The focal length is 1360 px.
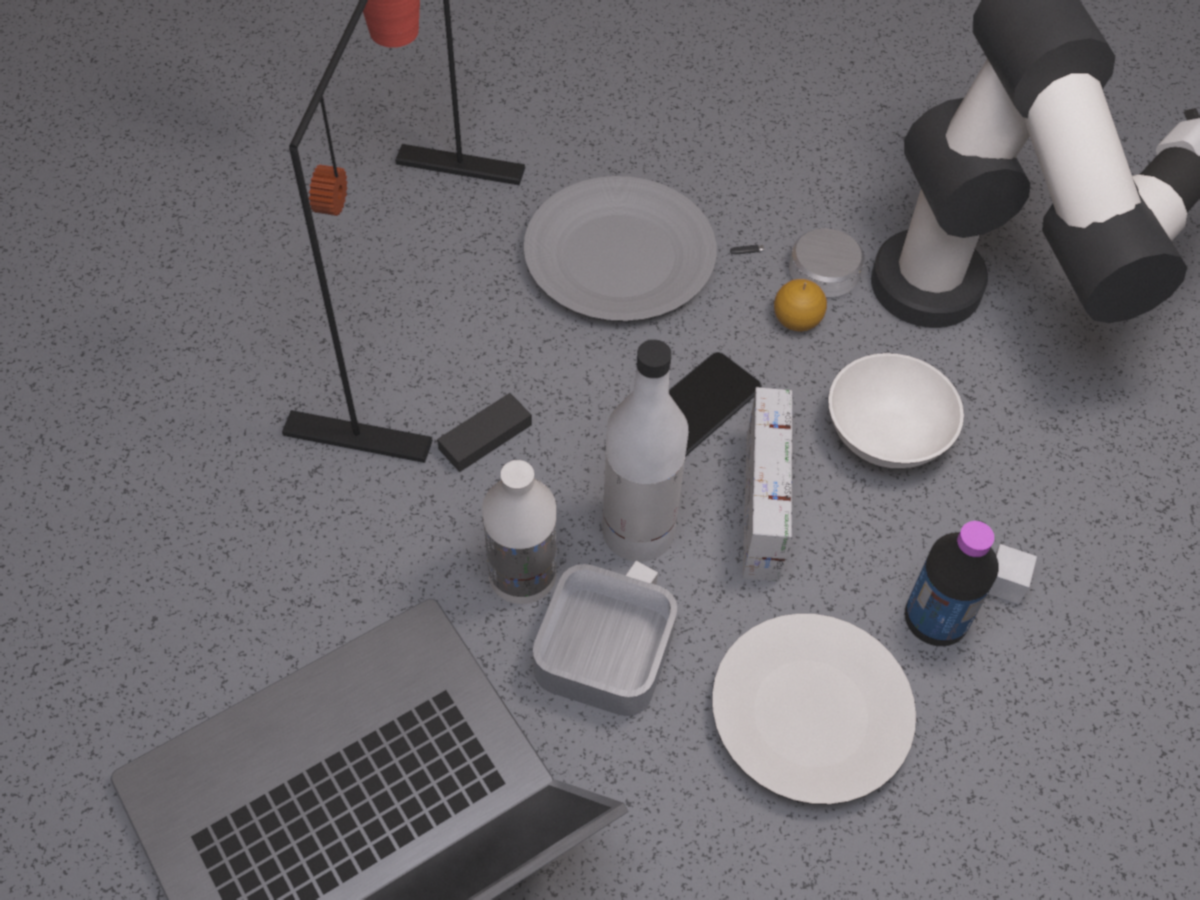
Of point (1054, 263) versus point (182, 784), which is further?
point (1054, 263)

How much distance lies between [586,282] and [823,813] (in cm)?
67.5

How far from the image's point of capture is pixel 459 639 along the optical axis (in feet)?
4.393

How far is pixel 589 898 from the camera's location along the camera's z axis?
1.214 metres

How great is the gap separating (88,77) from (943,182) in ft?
3.660

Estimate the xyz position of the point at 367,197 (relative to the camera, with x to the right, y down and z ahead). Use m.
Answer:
(-0.287, -0.312, 1.683)

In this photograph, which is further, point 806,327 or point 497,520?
point 806,327

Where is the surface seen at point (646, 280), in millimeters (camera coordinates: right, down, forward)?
(55, -200, 1613)

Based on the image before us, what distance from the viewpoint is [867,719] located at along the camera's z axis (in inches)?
51.58

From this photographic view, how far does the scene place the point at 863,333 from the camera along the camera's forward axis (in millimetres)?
1580

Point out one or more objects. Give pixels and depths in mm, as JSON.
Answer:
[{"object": "plate", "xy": [814, 708], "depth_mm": 1315}, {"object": "laptop", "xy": [358, 783], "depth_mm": 1256}]

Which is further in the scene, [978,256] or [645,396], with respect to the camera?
[978,256]

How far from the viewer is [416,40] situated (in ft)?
6.059

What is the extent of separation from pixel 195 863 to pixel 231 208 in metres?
0.810

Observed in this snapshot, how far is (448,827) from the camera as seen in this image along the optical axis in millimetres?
1235

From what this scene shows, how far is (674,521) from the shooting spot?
54.28 inches

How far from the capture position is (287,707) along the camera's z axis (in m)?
1.296

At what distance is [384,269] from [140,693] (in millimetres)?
574
